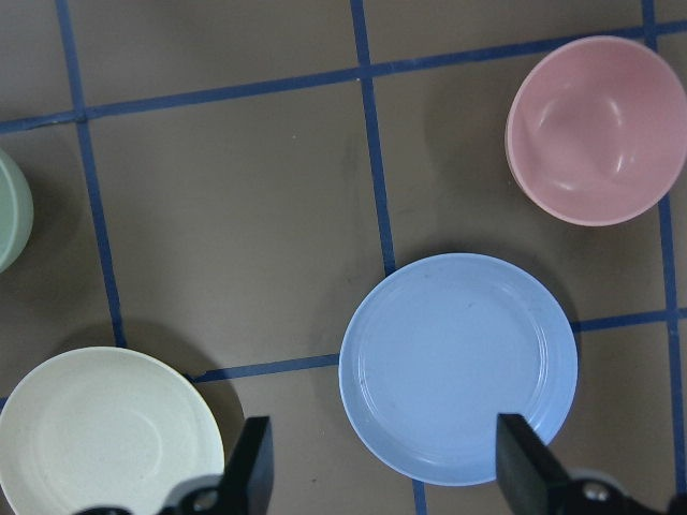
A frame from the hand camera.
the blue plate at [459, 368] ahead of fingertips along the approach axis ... 0.294 m
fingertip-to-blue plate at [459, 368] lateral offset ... right by 0.092 m
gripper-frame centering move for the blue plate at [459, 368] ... right by 0.092 m and down by 0.072 m
